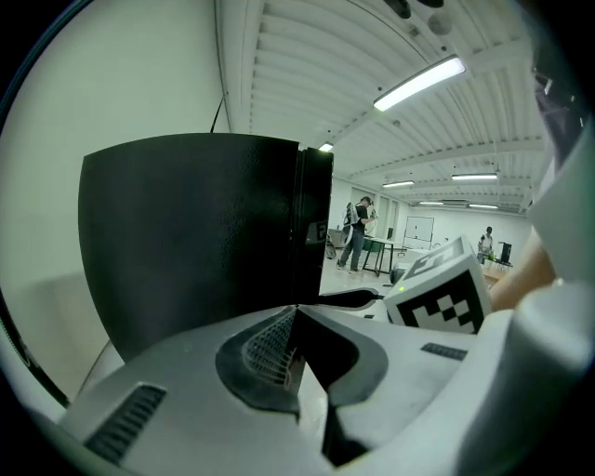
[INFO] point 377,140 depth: 267.3 cm
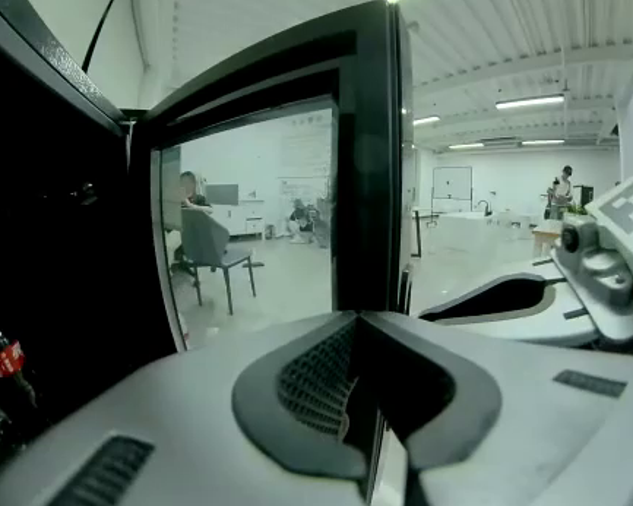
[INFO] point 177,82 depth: 309.0 cm
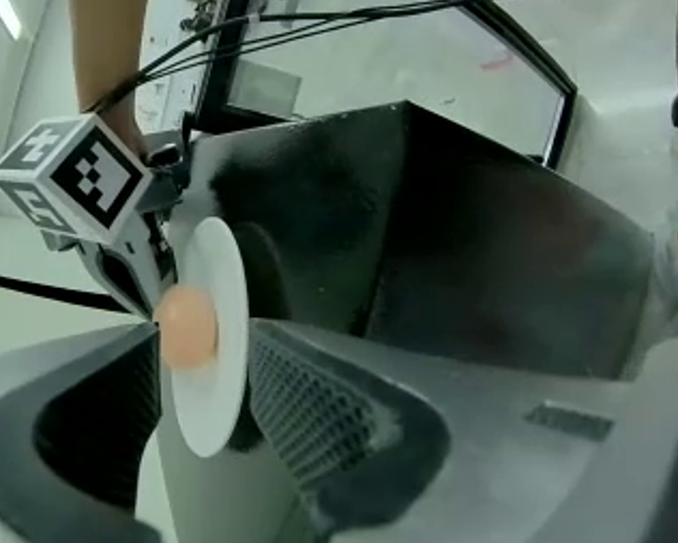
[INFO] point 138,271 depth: 23.2 cm
